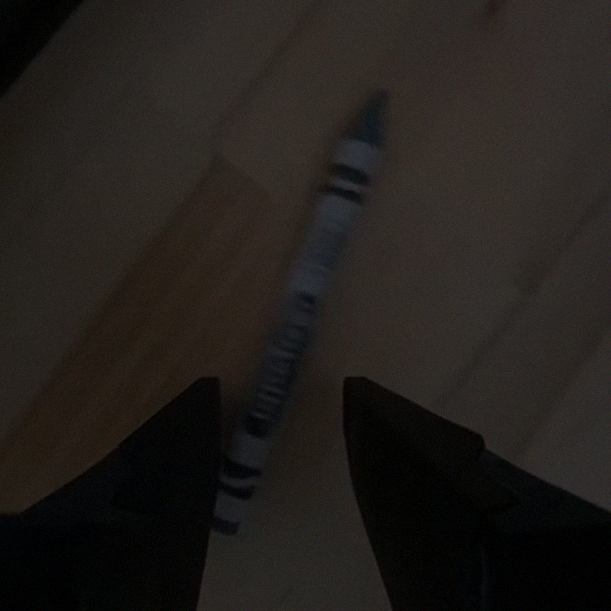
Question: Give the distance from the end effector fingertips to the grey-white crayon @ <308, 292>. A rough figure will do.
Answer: 1 in

